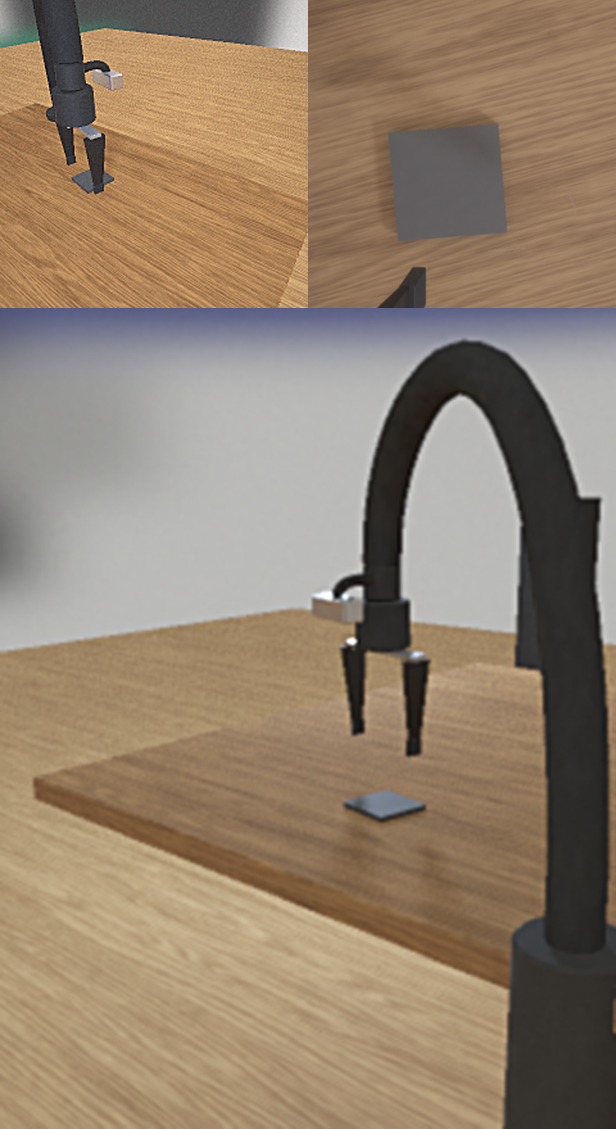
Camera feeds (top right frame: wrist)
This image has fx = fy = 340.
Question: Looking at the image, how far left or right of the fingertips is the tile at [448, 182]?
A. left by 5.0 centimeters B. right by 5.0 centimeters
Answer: A.

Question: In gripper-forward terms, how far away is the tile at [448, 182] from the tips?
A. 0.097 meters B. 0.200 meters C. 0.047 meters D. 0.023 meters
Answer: C.

